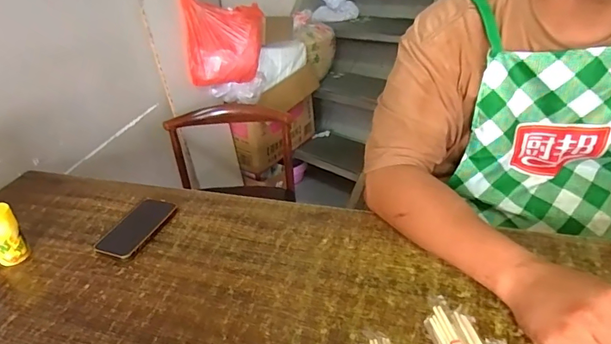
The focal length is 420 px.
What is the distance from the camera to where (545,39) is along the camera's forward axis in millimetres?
648

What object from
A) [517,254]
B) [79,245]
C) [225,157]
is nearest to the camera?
[517,254]

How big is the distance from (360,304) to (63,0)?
3.448 ft

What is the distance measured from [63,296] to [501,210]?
673 millimetres

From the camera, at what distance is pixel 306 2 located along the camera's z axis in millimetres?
2155

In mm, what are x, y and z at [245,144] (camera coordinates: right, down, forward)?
(-258, -111, 1739)

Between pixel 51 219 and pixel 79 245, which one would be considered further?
pixel 51 219

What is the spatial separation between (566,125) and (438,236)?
285 mm

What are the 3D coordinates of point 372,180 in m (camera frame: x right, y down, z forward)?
(0.096, 0.015, 0.652)

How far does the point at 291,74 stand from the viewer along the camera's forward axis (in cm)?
170.5

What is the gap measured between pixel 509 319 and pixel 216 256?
36.9 cm

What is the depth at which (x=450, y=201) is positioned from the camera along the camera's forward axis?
564mm

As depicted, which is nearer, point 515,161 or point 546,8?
point 546,8

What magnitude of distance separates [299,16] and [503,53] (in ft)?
4.326

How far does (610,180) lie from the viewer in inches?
28.34

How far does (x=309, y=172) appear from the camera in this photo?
80.13 inches

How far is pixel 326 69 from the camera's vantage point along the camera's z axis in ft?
6.430

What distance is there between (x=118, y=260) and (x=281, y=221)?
0.251 m

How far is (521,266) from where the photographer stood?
1.556ft

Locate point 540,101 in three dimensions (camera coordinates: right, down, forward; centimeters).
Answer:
(33.7, -9.9, 68.1)

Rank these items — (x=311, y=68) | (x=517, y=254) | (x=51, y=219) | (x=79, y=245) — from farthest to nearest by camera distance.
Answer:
1. (x=311, y=68)
2. (x=51, y=219)
3. (x=79, y=245)
4. (x=517, y=254)

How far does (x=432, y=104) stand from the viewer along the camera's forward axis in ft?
2.174

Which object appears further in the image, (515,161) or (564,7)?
(515,161)
